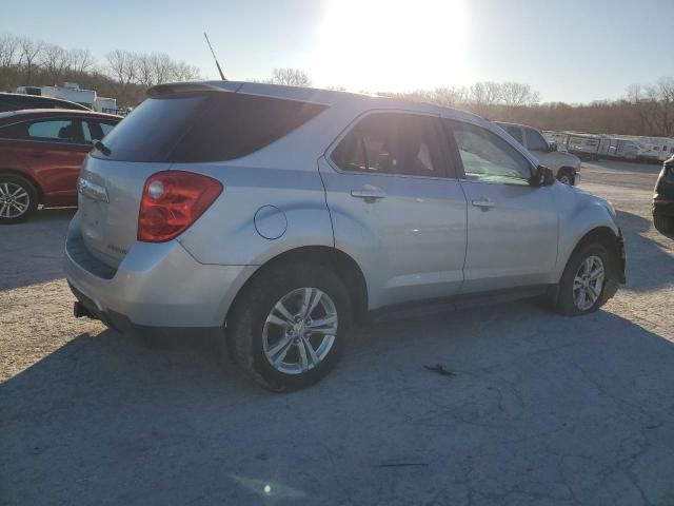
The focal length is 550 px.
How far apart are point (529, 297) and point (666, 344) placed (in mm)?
1104

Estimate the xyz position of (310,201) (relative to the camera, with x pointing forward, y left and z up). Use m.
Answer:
(3.08, 0.15, 0.29)

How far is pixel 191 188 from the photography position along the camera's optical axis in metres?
2.76

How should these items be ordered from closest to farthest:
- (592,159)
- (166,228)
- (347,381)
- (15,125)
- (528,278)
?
(166,228)
(347,381)
(528,278)
(15,125)
(592,159)

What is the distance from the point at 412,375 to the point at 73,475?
2046 millimetres

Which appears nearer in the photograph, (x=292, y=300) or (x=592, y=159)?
(x=292, y=300)

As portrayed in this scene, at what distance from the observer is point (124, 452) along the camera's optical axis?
2.59 metres

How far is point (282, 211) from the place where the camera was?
2.98m

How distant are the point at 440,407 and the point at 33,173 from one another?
22.1ft

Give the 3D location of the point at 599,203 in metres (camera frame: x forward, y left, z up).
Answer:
(5.00, -2.38, 0.44)

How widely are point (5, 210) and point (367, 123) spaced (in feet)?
20.1

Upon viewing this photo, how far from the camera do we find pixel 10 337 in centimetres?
375

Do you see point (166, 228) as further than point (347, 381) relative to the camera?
No

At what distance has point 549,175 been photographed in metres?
4.40

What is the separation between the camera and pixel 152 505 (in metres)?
2.25

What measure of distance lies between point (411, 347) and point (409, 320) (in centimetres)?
56

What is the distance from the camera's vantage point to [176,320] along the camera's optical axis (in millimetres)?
2828

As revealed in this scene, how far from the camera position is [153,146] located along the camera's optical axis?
3008 millimetres

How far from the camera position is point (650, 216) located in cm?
1221

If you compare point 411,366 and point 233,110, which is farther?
point 411,366

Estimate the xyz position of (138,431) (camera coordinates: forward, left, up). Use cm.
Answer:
(277, 100, -90)

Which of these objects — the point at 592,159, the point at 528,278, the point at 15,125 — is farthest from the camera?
the point at 592,159

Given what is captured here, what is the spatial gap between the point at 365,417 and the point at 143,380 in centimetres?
136
